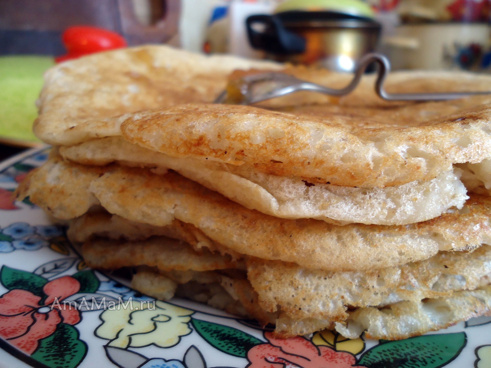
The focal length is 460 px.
nearer item, the red tomato vs the black plastic handle at [273, 35]:
the red tomato
distance the black plastic handle at [273, 35] to the red tomato at [88, 41]:
194 mm
